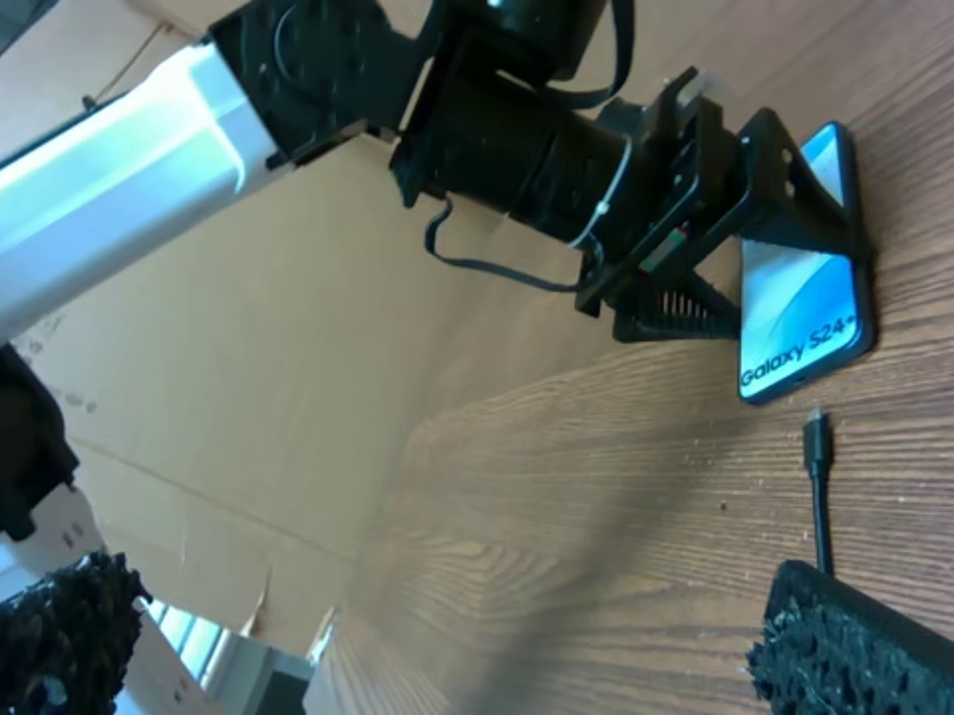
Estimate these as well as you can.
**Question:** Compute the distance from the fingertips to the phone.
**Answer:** 0.263 metres

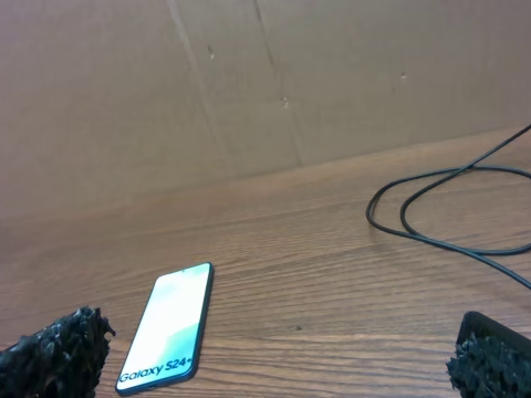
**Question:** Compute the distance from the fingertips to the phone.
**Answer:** 0.291 metres

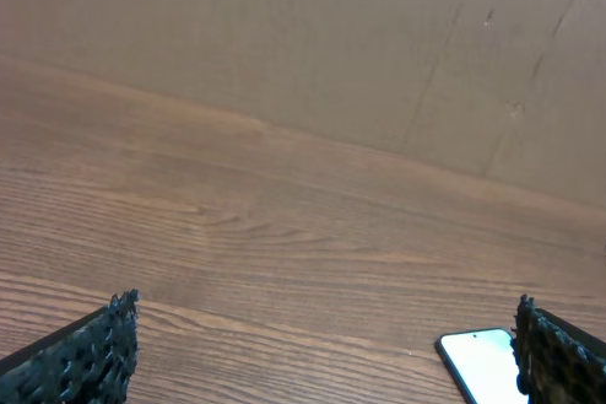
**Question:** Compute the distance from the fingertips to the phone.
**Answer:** 0.273 metres

